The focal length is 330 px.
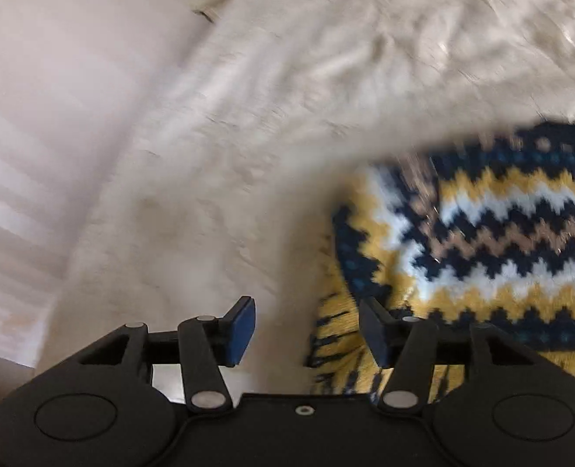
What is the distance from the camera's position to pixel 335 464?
4.1 centimetres

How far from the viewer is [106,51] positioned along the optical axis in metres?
0.97

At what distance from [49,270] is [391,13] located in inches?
47.52

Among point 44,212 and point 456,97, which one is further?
point 44,212

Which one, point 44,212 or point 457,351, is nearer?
point 457,351

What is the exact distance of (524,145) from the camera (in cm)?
17.2

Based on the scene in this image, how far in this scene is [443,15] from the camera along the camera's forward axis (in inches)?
11.11

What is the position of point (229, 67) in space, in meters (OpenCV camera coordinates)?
(-0.097, -0.268, 0.474)

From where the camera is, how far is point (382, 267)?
20.9cm

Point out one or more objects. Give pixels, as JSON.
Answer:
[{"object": "garment", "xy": [499, 240]}]

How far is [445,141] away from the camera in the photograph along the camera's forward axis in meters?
0.23

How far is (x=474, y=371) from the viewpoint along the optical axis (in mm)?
62

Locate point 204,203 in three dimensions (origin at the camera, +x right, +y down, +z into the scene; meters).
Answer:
(-0.093, -0.033, 0.356)

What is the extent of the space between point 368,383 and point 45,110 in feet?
3.98

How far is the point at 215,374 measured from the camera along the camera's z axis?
0.220 feet

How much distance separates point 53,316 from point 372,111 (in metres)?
0.53

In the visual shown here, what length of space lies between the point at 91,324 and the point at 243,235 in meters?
0.28

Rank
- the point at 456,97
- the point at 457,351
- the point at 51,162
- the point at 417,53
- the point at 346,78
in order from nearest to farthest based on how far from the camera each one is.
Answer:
1. the point at 457,351
2. the point at 456,97
3. the point at 417,53
4. the point at 346,78
5. the point at 51,162
